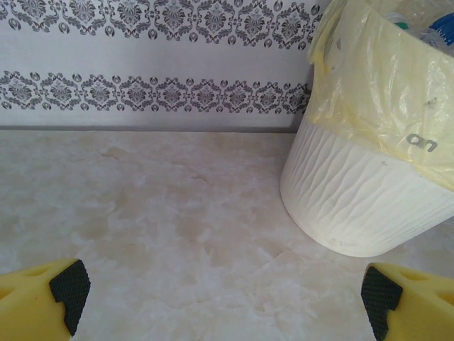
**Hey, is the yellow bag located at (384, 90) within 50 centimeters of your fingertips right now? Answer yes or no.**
Yes.

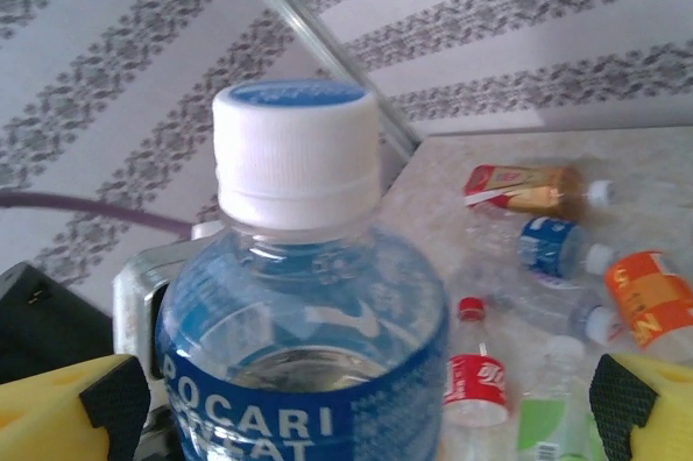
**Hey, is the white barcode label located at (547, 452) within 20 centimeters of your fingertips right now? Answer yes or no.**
No.

